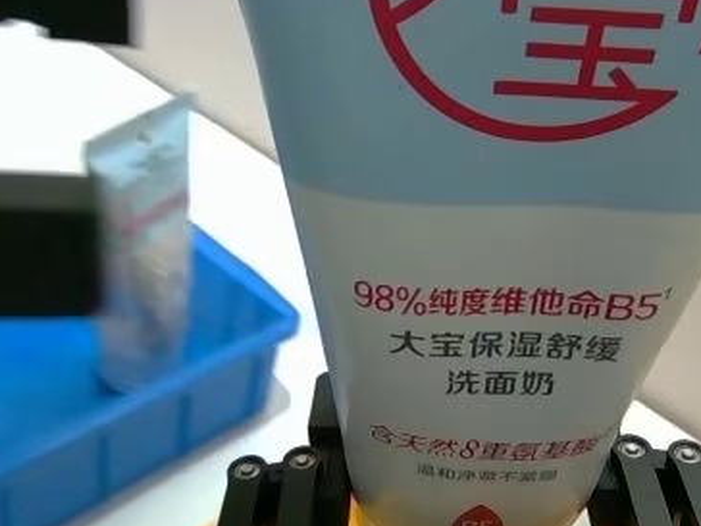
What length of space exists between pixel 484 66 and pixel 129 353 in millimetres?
372

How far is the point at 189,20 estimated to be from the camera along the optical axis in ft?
2.27

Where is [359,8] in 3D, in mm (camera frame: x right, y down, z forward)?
(1, -25, 74)

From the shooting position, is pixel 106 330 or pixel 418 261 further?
pixel 106 330

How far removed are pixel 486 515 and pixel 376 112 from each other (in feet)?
0.28

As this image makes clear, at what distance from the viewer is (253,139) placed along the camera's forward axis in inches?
27.54

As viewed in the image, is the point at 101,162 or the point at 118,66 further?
the point at 118,66

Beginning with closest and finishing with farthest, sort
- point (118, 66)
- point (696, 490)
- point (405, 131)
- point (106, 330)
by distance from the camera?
1. point (405, 131)
2. point (696, 490)
3. point (106, 330)
4. point (118, 66)

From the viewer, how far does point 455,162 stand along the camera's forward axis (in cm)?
8.3

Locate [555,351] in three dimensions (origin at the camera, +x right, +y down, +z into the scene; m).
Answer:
(0.028, 0.012, 0.101)

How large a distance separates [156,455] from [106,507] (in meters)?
0.03

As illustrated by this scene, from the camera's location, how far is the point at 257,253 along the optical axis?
1.902ft

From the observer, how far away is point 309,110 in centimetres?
8.5

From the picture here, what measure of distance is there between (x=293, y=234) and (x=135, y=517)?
0.27m

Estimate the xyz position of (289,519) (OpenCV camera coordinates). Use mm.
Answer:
(-10, 45, 134)

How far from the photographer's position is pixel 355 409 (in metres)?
0.12

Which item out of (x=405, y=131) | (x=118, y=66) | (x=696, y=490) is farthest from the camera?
(x=118, y=66)

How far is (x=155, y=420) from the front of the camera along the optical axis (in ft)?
1.25

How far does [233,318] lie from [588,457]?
0.34m

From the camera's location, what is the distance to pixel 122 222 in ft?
1.11

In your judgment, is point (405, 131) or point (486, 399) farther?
point (486, 399)

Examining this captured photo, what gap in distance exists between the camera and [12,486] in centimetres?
33.1

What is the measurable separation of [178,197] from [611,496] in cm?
26.3
